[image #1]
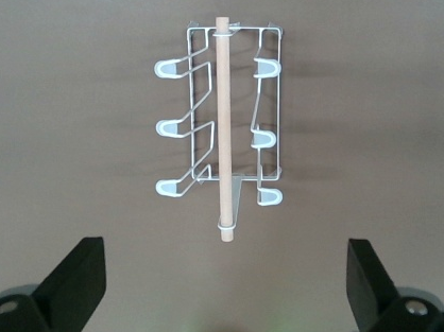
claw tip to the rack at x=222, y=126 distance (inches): 10.9
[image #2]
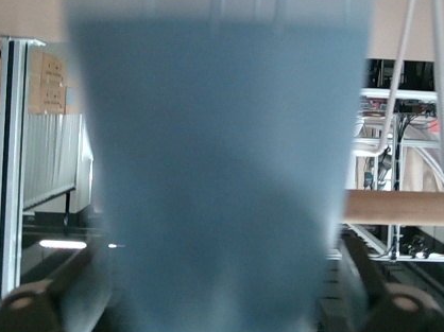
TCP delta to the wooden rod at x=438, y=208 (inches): 3.3 to the right / 0.9 up / 0.1 back
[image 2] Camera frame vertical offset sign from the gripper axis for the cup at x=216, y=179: up
